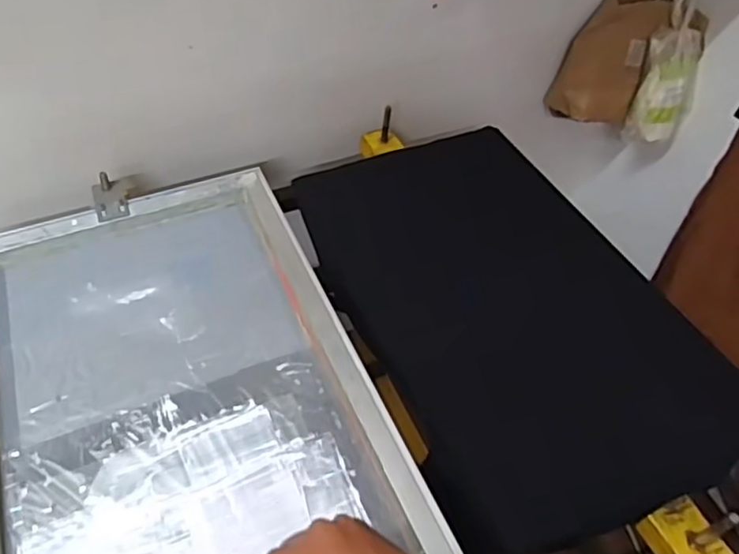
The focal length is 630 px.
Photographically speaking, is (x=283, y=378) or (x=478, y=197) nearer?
(x=283, y=378)

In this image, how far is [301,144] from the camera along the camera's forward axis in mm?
1218

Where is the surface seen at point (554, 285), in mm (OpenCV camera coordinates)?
(285, 6, 1030)

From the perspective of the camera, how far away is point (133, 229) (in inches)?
35.49

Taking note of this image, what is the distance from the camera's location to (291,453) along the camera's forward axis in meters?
0.740

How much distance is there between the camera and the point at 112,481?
2.293ft

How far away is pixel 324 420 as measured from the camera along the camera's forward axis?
2.518 ft

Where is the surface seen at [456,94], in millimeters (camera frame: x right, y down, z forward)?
(159, -349, 1167)

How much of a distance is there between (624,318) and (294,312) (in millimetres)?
494

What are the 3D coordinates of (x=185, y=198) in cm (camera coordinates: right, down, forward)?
(-28.6, -12.3, 92.7)

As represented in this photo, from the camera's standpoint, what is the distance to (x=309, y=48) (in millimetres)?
1081

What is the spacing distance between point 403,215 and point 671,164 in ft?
2.240

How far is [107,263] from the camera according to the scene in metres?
0.868

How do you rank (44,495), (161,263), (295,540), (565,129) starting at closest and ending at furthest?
(295,540), (44,495), (161,263), (565,129)

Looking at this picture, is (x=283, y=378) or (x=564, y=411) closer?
(x=283, y=378)

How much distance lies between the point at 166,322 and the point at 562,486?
2.157 feet

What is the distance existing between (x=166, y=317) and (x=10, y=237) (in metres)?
0.263

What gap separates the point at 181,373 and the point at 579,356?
24.13 inches

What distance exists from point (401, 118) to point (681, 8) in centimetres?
58.6

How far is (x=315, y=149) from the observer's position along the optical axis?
48.27 inches

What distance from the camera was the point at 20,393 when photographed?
0.739m

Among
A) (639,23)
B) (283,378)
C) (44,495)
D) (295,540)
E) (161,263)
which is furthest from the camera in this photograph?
(639,23)
